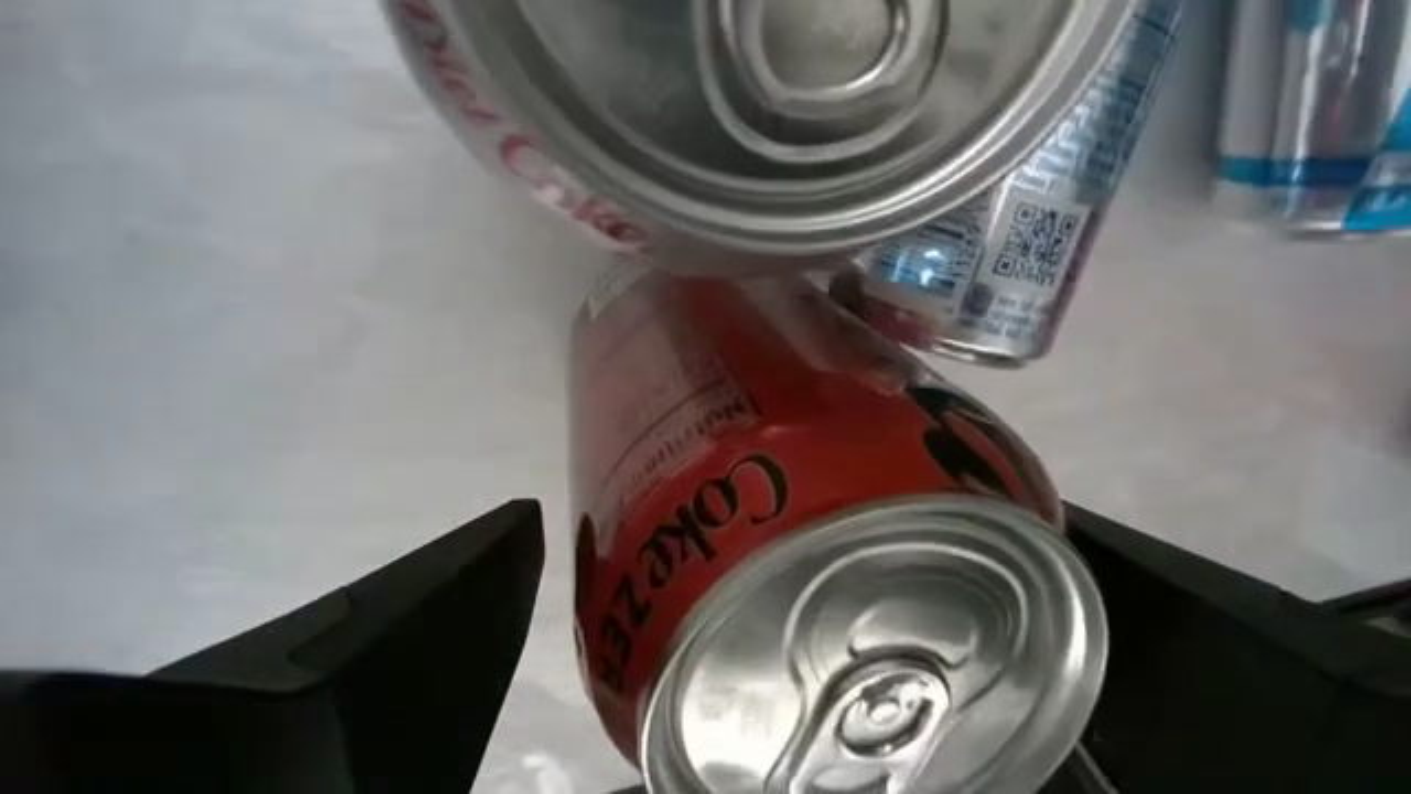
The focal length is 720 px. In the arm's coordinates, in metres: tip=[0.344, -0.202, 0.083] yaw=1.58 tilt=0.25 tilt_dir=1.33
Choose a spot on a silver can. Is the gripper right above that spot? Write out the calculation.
Silver can: pixel (889, 658)
Going straight down, the gripper lands at: (777, 529)
Error right in the image ≈ -0.001 m
Error up in the image ≈ 0.008 m (as if seen from straight overhead; perspective puts the point's pixel below the landing spot)
Image right, in the arm's axes = (cos(yaw), sin(yaw)) = (cos(1.58), sin(1.58)) = (-0.009, 1.000)
Image up, in the arm's axes = (-sin(yaw), cos(yaw)) = (-1.000, -0.009)
Move = error right × image right + error up × image up = -0.001 × (-0.009, 1.000) + 0.008 × (-1.000, -0.009) = (-0.008, -0.001) m
New position = tip + move = (0.344, -0.202) + (-0.008, -0.001) = (0.336, -0.203) m
Distance to move = √((-0.008)² + (-0.001)²) = 0.008 m
Lined up (within 0.02 m)? 0.008 < 0.02, so yes
